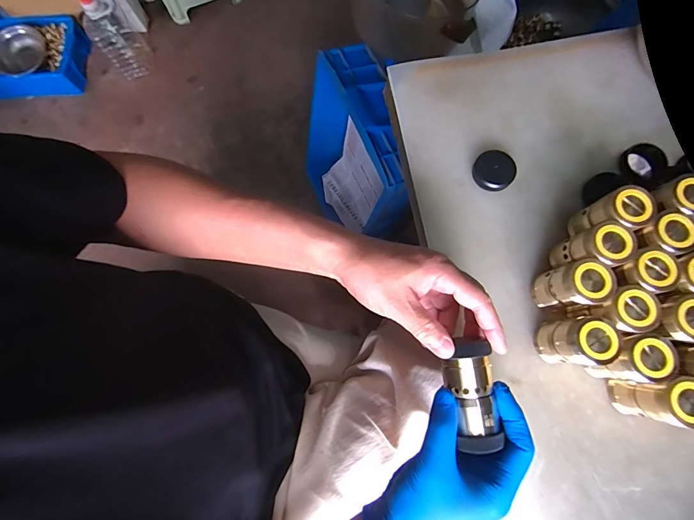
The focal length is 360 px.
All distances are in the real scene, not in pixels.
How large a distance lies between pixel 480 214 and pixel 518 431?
0.720 feet

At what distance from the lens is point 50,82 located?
4.189ft

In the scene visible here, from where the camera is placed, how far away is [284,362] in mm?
454

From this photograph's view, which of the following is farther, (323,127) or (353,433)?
(323,127)

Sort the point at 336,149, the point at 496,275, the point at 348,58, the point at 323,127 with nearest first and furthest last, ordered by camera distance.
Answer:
the point at 496,275 → the point at 348,58 → the point at 323,127 → the point at 336,149

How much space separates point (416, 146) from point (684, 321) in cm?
30.0

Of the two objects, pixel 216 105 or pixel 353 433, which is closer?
pixel 353 433

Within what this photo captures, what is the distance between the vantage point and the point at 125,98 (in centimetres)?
138.3

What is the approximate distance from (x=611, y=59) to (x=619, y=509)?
1.584 ft

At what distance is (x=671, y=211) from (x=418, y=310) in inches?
9.98

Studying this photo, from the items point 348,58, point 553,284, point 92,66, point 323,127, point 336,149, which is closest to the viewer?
point 553,284

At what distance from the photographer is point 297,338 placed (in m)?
0.53

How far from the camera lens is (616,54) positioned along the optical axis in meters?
0.44

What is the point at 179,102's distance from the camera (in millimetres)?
1386

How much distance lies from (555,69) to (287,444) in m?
0.54

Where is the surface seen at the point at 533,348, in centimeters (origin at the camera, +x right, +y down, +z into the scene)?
(18.9, 9.0, 36.9)

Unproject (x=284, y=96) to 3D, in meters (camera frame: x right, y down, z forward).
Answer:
(-0.230, -0.607, 1.349)

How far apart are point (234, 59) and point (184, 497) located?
1.48 m

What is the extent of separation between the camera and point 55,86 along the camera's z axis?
1.29 m

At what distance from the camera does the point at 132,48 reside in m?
1.34

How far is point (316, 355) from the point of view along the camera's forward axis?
1.705 feet

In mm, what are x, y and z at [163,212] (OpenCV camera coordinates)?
(-159, -41, 314)

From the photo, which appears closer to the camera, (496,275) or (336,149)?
(496,275)
